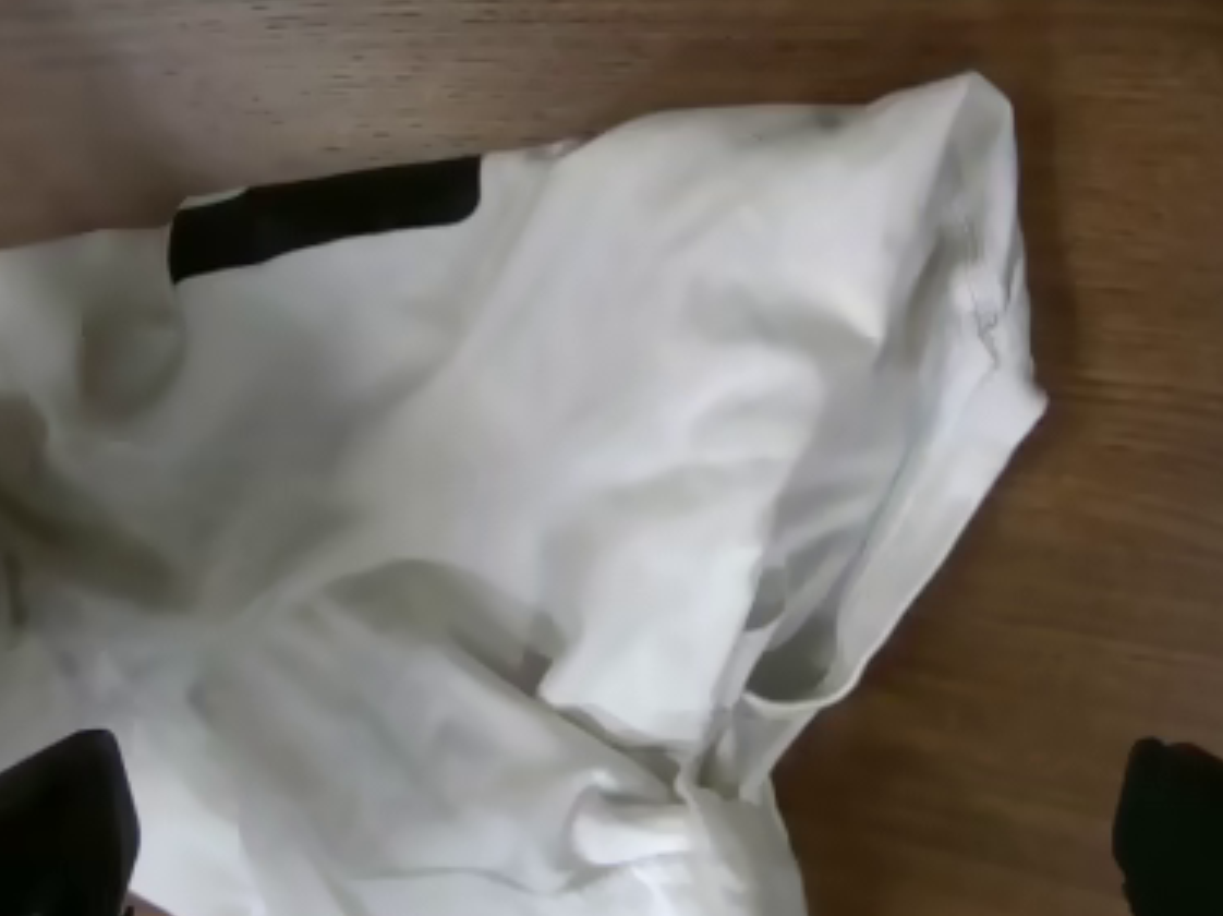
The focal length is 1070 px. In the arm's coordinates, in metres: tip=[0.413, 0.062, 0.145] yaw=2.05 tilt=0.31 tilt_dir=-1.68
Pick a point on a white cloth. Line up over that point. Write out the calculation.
White cloth: at (443, 518)
Spot straight below the gripper: (812, 427)
Error right in the picture ≈ -0.090 m
Error up in the picture ≈ -0.038 m
Picture right, in the arm's axes = (cos(yaw), sin(yaw)) = (cos(2.05), sin(2.05)) = (-0.461, 0.887)
Picture up, in the arm's axes = (-sin(yaw), cos(yaw)) = (-0.887, -0.461)
Move = error right × picture right + error up × picture up = -0.090 × (-0.461, 0.887) + (-0.038) × (-0.887, -0.461) = (0.075, -0.062) m
Goal = tip + move = (0.413, 0.062) + (0.075, -0.062) = (0.488, 0.000) m
Distance to move = √(0.075² + (-0.062)²) = 0.097 m
Lined up to begin with (within 0.02 m)? 0.097 ≥ 0.02, so no
